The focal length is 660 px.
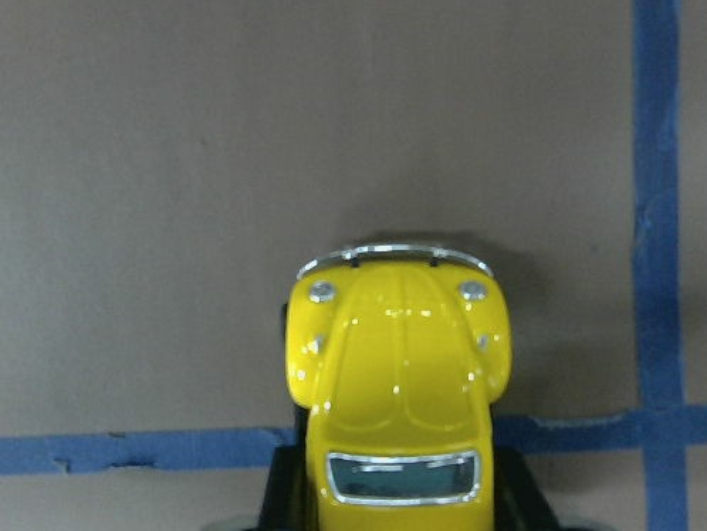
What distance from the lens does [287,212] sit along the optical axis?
158 millimetres

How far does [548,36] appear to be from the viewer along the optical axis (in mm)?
150

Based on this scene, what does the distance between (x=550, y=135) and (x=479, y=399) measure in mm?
66

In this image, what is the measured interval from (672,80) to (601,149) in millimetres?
22

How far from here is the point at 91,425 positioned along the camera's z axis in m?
0.167

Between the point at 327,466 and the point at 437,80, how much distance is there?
89mm

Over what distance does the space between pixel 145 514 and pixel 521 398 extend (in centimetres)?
10.1

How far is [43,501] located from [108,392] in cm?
3.5

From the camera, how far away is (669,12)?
14.9 centimetres

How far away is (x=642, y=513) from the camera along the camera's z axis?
16.9 cm

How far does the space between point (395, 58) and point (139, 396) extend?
0.104 m

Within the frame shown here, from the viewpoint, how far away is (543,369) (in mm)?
163

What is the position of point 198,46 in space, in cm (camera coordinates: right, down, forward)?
(-3.6, -5.1, 15.2)

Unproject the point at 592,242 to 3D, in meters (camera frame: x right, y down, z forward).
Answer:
(0.057, -0.006, 0.158)

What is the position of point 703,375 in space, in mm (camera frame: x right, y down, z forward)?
(86, 27, 163)

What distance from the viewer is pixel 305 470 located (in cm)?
13.4

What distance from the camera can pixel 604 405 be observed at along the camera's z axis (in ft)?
0.539

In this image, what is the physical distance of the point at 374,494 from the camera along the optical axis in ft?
0.400
